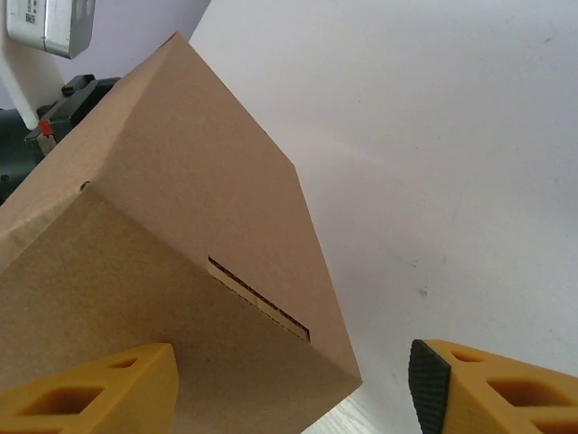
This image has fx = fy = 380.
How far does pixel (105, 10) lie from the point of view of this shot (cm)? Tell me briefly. Close to 60.3 cm.
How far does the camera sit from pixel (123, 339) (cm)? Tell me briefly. 8.9 cm or so.
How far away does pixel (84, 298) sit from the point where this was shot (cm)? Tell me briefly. Pixel (84, 298) sits about 8.1 cm away.
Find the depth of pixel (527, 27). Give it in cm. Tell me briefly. Looks like 27.8 cm.
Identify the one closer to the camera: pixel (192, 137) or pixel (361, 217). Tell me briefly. Should be pixel (192, 137).
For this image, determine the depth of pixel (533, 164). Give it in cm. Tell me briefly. I'd estimate 24.7 cm.
